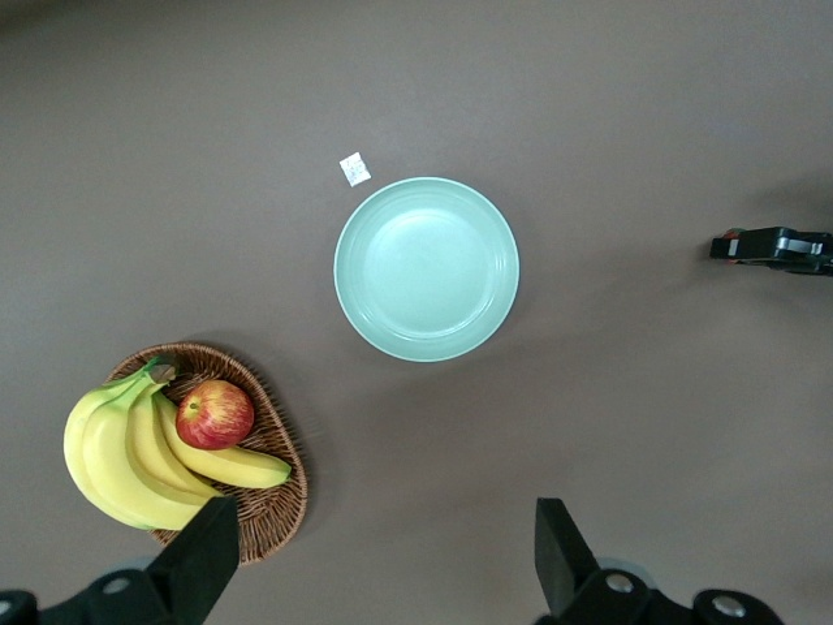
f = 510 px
### Judging by the picture, is the small white tag right of the gripper or left of it?
A. left
B. right
A

### As seen in the frame, should the small white tag be carried up or down to reach the pale mint-green plate at <426, 270>?
A. up
B. down
B

### is the pale mint-green plate at <426, 270> on the left or right of the robot's hand in this shot?
A. right
B. left
A

